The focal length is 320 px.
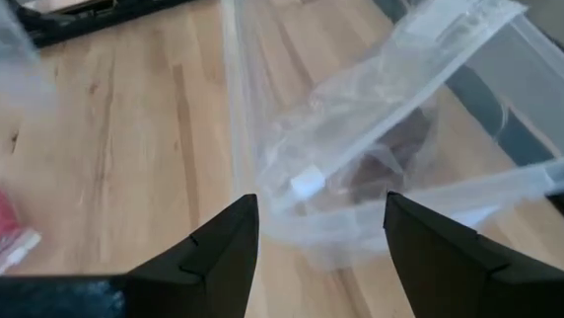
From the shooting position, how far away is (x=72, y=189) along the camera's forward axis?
0.38m

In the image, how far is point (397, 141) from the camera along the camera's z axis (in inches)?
12.85

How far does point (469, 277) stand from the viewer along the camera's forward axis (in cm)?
6.3

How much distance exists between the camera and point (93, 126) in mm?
429

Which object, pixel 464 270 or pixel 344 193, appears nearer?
pixel 464 270

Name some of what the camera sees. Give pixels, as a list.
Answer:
- crumpled clear bag (391,100)

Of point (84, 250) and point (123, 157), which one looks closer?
point (84, 250)

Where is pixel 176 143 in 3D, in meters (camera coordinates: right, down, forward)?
(-0.126, -0.018, 0.387)

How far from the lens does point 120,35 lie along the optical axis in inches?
21.50

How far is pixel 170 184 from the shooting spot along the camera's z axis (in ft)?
1.16

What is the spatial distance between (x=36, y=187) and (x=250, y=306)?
302mm

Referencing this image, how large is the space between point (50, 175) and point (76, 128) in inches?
2.83

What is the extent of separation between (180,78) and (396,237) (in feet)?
1.39

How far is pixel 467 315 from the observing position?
6.4 cm

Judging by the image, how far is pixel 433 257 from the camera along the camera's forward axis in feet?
0.25

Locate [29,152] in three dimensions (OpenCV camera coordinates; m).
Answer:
(-0.328, -0.008, 0.422)

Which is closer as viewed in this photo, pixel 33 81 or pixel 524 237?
pixel 524 237

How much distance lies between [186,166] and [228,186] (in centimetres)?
6.0
